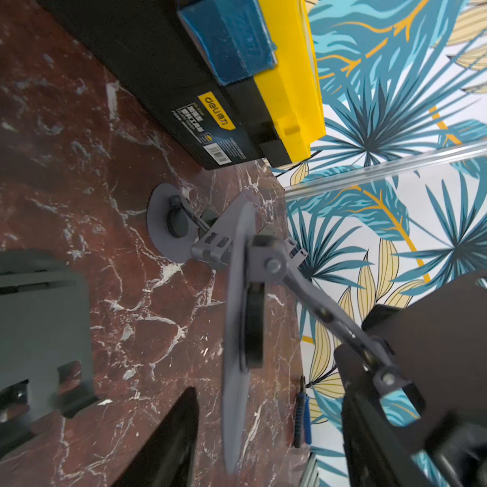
Operator: how much to nudge the hand left or right for the yellow label at (207, 98)
Give it in cm. No need to be exact.
Robot: Left 6 cm
Operator: After going 20 cm forward, am I still short of the yellow label at (207, 98)?
Robot: Yes
